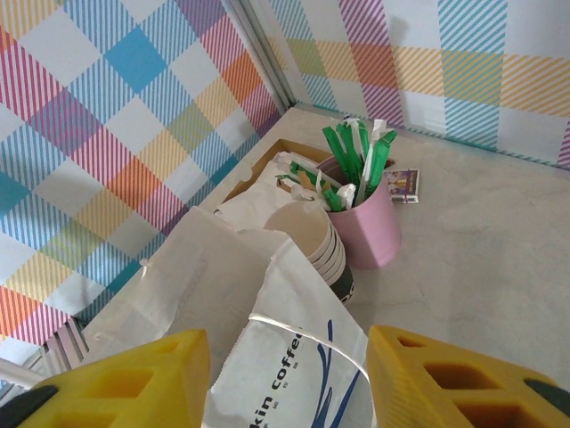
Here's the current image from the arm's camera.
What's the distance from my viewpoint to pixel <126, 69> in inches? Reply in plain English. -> From the lens, pixel <126, 69> is about 25.8 in away.
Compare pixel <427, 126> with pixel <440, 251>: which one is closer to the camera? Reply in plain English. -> For pixel <427, 126> versus pixel <440, 251>, closer to the camera is pixel <440, 251>.
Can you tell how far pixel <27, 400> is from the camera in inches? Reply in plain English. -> The range from the camera to pixel <27, 400> is 2.4 in.
